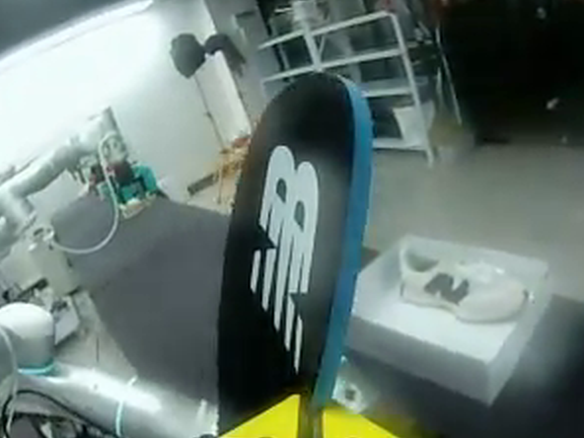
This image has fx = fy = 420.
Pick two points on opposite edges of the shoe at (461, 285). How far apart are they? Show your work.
Actual size ~ 10.9 cm
Opposite edges: (455, 316), (466, 264)
Size in the image = sqrt((466 - 455)**2 + (316 - 264)**2) = 53 px
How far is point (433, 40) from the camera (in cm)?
307.7
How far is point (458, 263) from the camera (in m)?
0.835
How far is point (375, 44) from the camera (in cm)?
398.8
